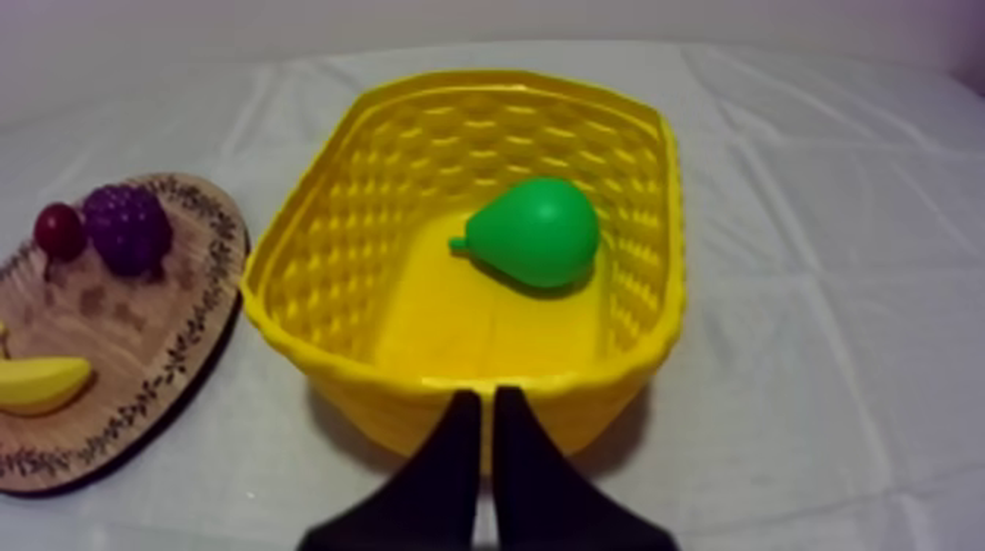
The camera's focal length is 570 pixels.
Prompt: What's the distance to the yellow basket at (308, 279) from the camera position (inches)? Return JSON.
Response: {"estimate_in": 10.5}

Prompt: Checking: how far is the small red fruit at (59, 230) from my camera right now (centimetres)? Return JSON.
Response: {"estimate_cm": 35.9}

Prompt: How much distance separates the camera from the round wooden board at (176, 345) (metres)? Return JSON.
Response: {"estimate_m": 0.310}

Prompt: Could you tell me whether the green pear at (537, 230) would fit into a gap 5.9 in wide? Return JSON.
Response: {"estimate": true}

